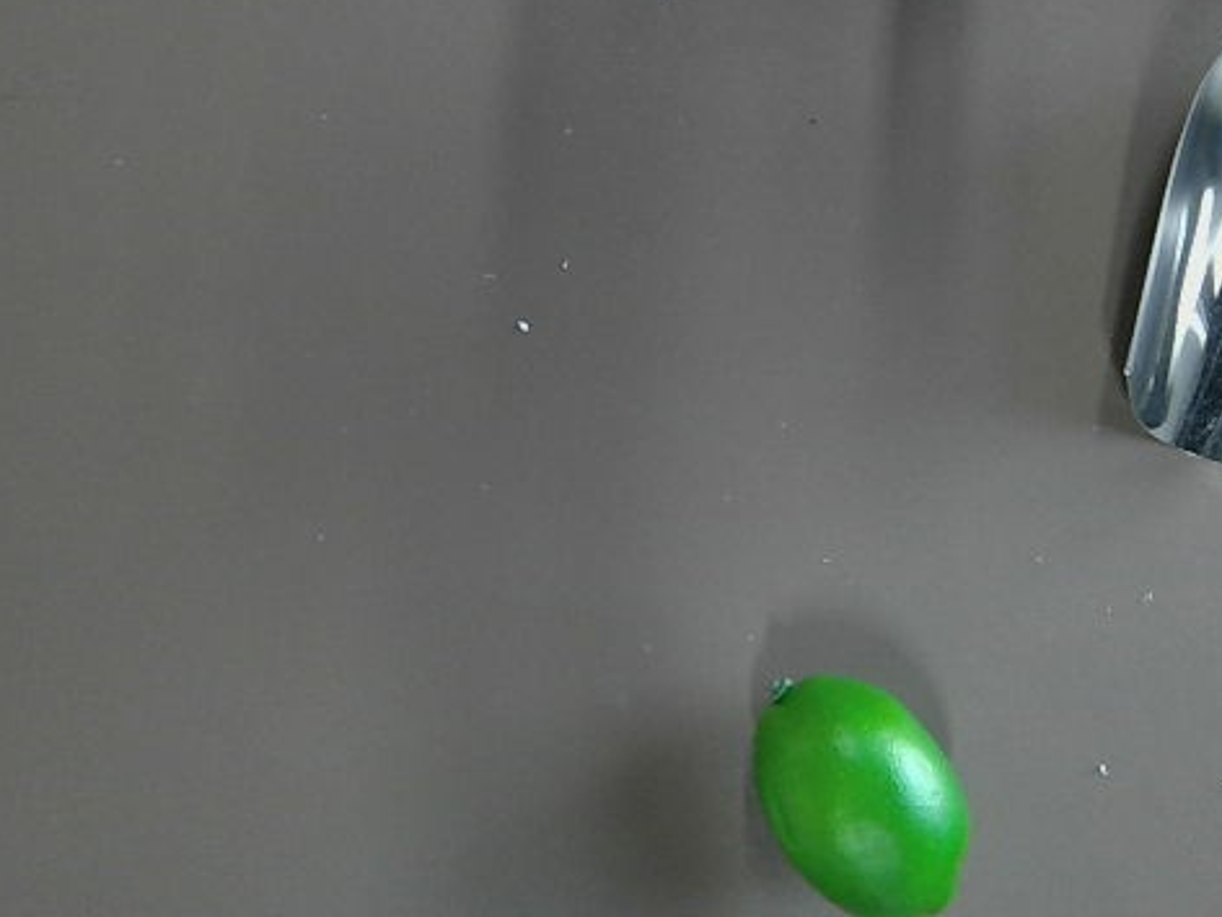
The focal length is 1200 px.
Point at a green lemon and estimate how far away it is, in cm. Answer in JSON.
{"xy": [860, 793], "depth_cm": 32.5}
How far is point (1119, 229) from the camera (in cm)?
38.2
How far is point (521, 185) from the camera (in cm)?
38.0
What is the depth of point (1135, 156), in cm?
38.5
